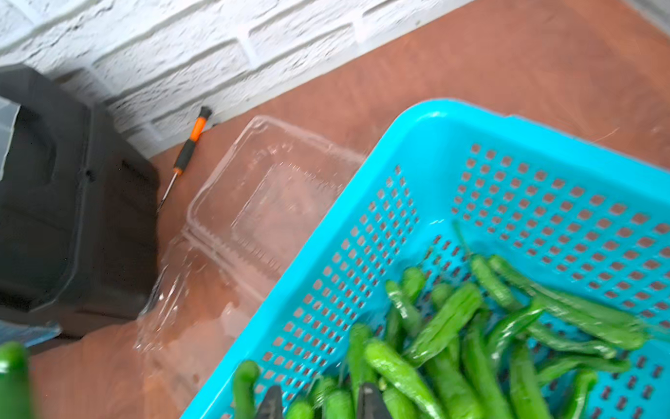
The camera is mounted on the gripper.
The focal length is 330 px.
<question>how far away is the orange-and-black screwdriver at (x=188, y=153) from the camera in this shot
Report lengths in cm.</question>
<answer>41.8</answer>
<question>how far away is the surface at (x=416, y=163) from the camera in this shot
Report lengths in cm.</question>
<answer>23.9</answer>
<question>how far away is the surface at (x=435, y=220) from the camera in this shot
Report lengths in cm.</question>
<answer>28.9</answer>
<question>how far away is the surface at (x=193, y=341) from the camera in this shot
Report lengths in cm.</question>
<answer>31.2</answer>
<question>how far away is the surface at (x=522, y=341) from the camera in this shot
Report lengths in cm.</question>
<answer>22.8</answer>
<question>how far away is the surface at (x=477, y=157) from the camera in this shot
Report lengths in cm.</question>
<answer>22.2</answer>
